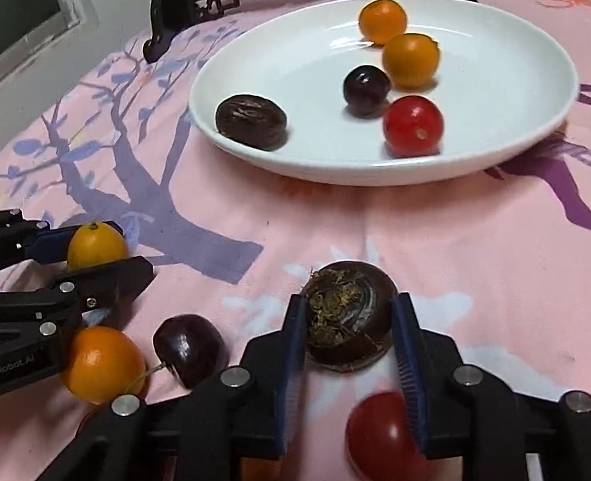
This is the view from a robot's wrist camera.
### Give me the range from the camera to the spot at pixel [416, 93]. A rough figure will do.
about 0.22m

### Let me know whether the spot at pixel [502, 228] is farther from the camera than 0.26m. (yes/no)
no

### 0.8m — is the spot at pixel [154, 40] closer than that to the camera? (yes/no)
yes

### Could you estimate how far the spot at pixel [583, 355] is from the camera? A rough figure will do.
about 0.11m

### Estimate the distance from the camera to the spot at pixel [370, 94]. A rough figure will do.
about 0.20m

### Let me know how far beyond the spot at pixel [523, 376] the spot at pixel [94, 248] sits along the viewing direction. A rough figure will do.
about 0.06m

